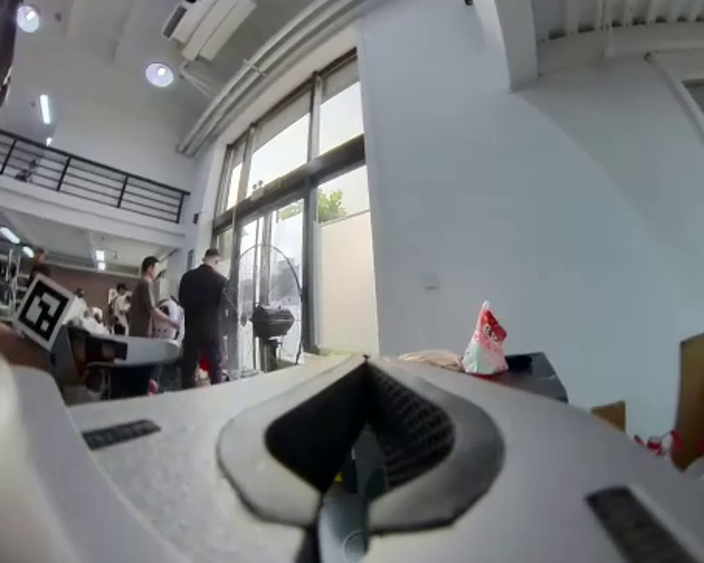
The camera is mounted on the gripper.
Please tell me the depth of the spot at pixel (501, 82) as seen from the camera. Use feet. Leave out the unit.
Answer: 3.4
What's the range from the camera to the spot at pixel (163, 171), in feet? Leave out the unit.
Answer: 12.6
Find which of the spot at pixel (185, 96) and the spot at pixel (484, 247) lies farther from the camera.
Answer: spot at pixel (185, 96)
Determine the additional camera distance of the spot at pixel (340, 230) over the spot at pixel (455, 312). Use feet. Leave out the unit.
Answer: 3.2
Please report the distance between the lens and the spot at pixel (289, 48). Use feet. Leave out the unit.
Answer: 7.7
In three-dimensional space, how far apart are the spot at pixel (455, 312) and the spot at pixel (340, 230), in feet? Leave out the unit.
Answer: 4.5
